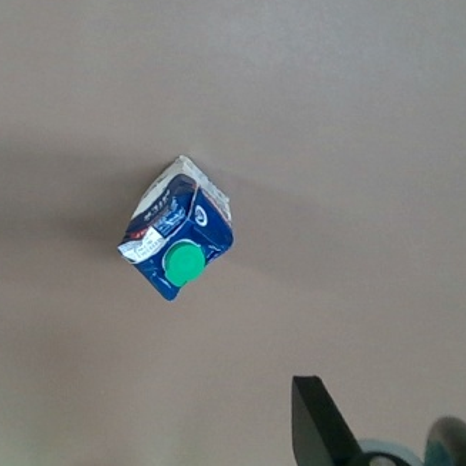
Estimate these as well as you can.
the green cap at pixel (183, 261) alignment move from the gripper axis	right 27 mm; down 31 mm
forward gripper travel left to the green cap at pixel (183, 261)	269 mm
